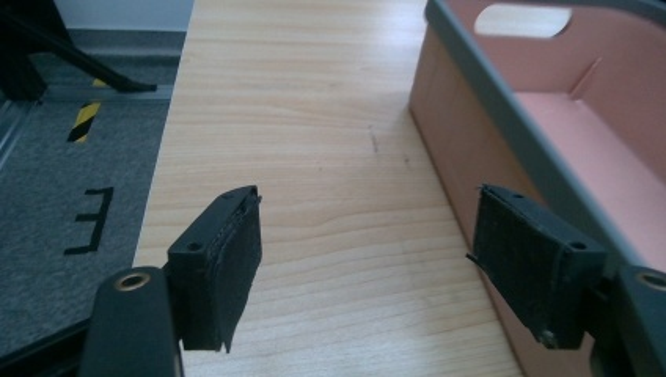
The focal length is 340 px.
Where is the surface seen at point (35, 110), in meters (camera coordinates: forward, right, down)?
(1.039, -0.916, -0.240)

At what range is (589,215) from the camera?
112mm

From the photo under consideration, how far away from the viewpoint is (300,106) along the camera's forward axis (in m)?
0.276

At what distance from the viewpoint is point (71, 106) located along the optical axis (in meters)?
1.067

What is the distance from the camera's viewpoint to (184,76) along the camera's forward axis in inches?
11.25

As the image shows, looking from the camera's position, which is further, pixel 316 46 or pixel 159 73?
pixel 159 73

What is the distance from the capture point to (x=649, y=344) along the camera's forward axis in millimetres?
50

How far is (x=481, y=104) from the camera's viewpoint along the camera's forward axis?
0.168m

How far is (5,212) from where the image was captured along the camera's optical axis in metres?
0.816

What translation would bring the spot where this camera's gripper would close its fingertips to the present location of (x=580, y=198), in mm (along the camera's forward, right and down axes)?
(2, 75, -4)

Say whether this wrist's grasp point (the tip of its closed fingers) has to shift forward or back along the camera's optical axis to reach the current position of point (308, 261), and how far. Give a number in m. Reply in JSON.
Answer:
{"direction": "forward", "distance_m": 0.076}

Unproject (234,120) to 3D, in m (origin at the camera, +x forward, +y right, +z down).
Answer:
(0.257, -0.074, -0.052)

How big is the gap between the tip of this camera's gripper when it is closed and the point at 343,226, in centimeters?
9.4

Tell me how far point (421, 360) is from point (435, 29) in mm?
190

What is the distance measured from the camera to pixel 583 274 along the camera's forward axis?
0.222ft

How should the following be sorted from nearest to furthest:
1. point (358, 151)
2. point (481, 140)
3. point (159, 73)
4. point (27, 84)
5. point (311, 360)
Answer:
point (311, 360) < point (481, 140) < point (358, 151) < point (27, 84) < point (159, 73)

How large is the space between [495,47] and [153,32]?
1.328 m

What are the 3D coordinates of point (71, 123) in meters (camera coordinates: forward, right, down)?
(1.023, -0.793, -0.198)

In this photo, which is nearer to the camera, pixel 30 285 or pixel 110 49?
pixel 30 285

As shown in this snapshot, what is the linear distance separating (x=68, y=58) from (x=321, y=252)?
118.6 centimetres

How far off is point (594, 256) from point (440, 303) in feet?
0.409

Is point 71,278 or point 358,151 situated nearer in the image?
point 358,151

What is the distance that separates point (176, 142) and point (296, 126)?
0.085m

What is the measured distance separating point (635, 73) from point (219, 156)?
33.0cm

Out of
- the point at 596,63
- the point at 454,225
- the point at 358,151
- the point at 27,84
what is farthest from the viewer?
the point at 27,84

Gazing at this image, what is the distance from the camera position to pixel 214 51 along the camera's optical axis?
313mm

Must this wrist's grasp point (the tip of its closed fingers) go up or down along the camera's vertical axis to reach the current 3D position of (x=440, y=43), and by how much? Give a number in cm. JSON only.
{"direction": "up", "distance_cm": 9.9}
